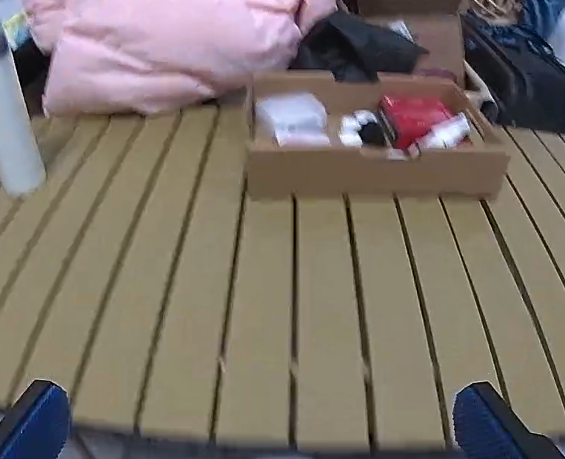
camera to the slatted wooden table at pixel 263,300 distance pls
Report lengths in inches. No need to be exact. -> About 16 in.
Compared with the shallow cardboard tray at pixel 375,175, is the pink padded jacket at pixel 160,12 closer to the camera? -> Nope
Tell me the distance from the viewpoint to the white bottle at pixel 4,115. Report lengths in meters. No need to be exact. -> About 0.45 m from the camera.
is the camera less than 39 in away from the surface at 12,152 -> Yep
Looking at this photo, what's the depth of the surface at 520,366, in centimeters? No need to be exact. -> Depth: 34 cm.
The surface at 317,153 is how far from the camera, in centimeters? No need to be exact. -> 47 cm, roughly.
